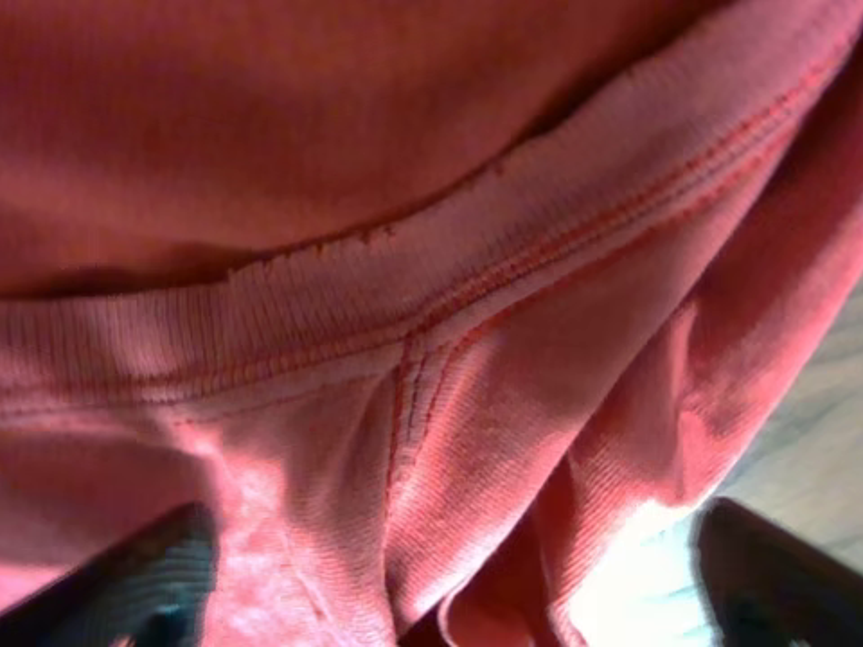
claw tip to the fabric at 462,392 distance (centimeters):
2.4
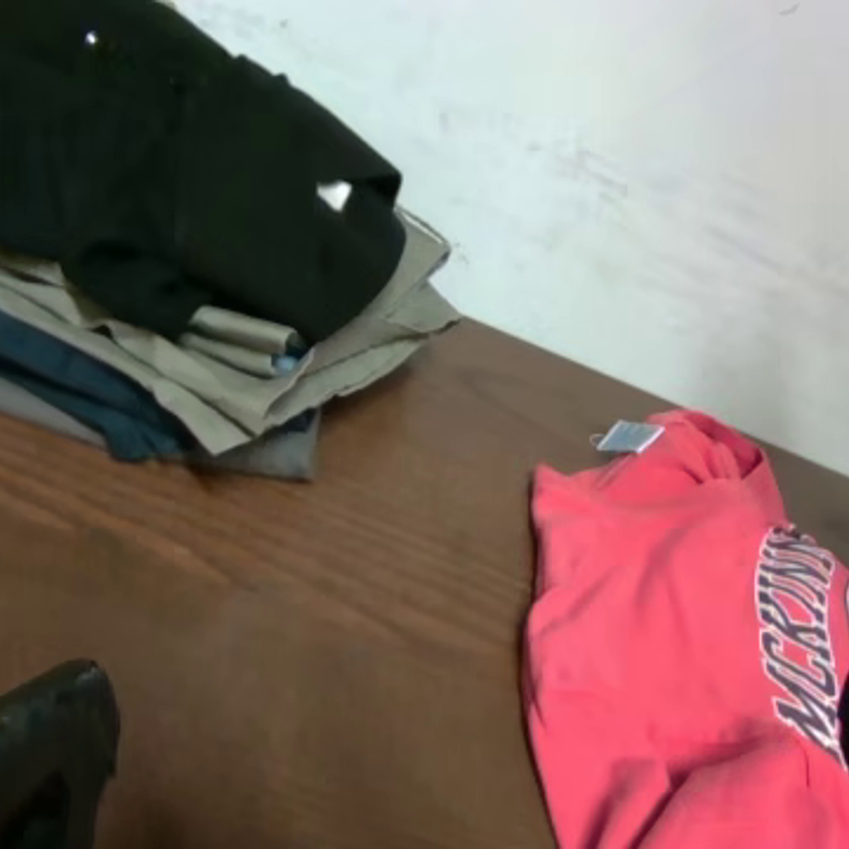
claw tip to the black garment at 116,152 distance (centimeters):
31.7
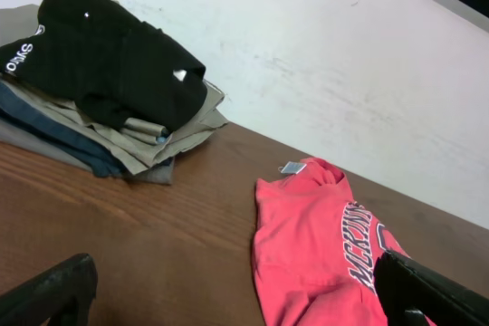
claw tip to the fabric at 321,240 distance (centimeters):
32.4
